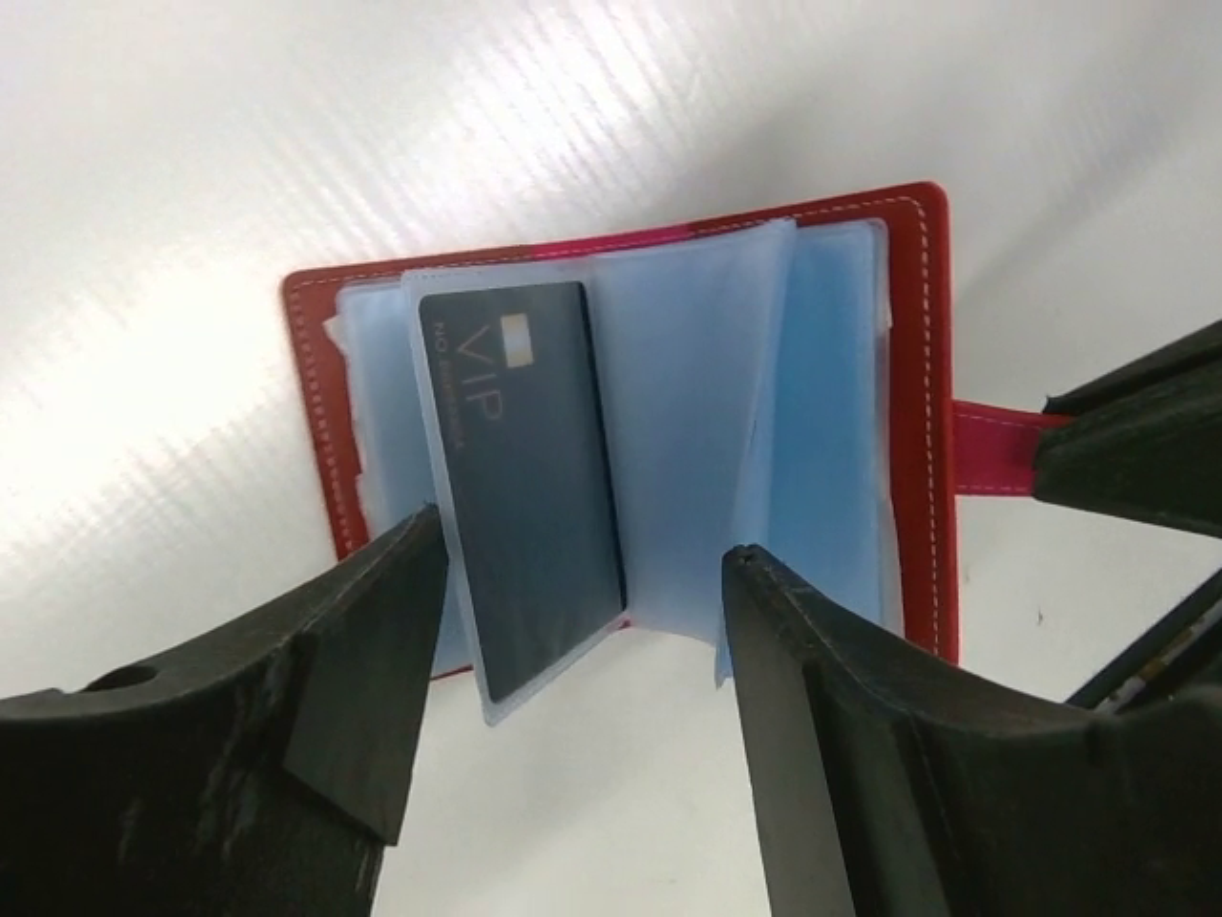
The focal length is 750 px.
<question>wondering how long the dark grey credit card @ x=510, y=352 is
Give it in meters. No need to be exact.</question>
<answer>0.08 m.</answer>
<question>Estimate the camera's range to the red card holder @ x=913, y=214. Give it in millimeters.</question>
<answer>136 mm.</answer>
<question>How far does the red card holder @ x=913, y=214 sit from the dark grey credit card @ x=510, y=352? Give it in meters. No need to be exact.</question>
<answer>0.08 m.</answer>
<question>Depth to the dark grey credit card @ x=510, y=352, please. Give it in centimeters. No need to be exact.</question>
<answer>15 cm.</answer>
